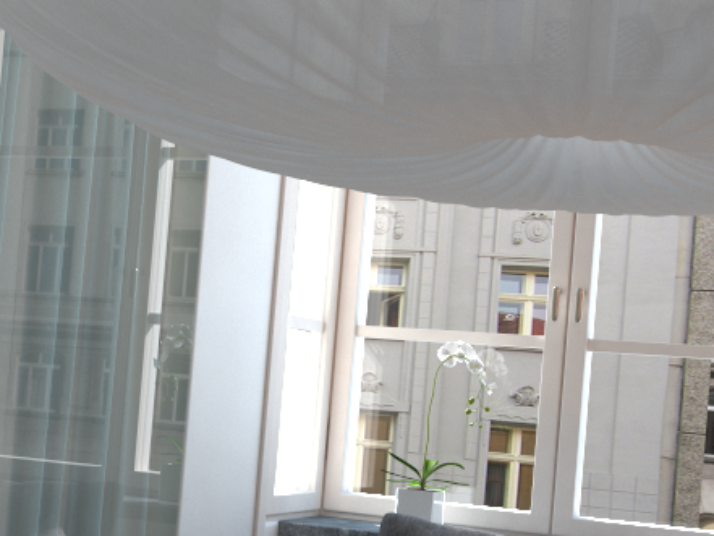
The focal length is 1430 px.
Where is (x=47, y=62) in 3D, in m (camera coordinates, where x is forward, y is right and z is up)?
(1.68, -0.36, 0.24)

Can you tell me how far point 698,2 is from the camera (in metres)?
1.18

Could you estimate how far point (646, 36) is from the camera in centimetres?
123

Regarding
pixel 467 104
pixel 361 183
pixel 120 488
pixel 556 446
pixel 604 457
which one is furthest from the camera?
pixel 604 457

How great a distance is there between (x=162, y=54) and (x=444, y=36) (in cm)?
33

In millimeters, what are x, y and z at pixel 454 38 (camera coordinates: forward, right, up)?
(1273, 84, 199)

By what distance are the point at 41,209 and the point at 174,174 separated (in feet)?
1.86

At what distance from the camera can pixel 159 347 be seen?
3239 mm

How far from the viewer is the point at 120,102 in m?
1.74

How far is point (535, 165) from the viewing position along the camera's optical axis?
1858 mm

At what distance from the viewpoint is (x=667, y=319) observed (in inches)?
2346

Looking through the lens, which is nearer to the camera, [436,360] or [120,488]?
[120,488]

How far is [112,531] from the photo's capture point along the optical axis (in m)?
3.06

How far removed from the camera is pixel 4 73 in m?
2.62

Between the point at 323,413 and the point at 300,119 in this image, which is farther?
the point at 323,413

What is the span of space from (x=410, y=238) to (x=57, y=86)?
204 feet

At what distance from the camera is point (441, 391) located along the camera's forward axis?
208ft

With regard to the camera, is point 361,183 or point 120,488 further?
point 120,488

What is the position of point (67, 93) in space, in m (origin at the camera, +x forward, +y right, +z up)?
(2.83, -0.57, 0.34)

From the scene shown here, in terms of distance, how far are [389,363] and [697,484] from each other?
1458 centimetres

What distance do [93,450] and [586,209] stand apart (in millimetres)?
1371

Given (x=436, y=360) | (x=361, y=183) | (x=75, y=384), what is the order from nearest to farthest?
1. (x=361, y=183)
2. (x=75, y=384)
3. (x=436, y=360)

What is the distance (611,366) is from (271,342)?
5771 centimetres
